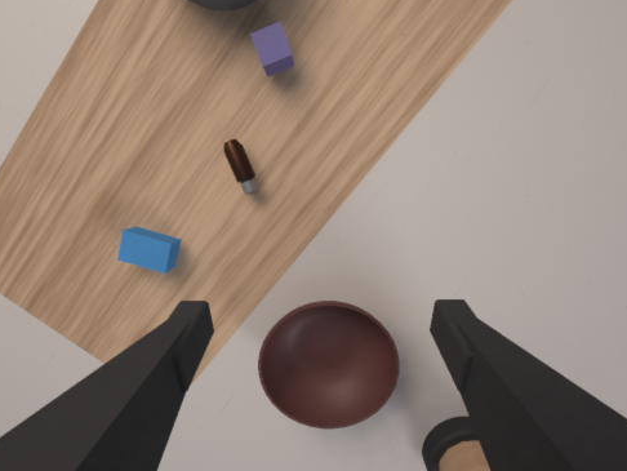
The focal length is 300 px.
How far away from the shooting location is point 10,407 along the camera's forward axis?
1.131 feet

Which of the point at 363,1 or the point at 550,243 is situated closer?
the point at 363,1

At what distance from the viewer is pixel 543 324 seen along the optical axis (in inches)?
12.27

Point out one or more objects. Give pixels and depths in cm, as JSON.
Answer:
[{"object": "bowl", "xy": [328, 364], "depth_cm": 32.1}, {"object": "plug", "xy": [240, 167], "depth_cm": 26.8}, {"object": "block", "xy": [272, 49], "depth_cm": 24.2}]

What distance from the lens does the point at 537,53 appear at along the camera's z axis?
26.1 cm

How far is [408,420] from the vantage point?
0.338 m

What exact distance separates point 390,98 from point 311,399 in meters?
0.304

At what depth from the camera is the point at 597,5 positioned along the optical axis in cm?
25.3

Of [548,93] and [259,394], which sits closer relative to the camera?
[548,93]

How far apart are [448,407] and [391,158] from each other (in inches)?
10.96

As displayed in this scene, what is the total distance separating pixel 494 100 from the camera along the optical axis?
270 mm

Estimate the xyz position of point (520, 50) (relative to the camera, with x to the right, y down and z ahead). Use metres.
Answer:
(0.181, -0.161, 0.261)

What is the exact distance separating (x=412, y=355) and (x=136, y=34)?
406mm

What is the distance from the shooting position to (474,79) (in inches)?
10.50

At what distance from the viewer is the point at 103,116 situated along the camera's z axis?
279 millimetres

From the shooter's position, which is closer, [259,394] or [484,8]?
[484,8]

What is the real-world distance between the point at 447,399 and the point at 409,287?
0.457 feet

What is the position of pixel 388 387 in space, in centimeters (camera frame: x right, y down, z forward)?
(7.1, 14.5, 28.7)
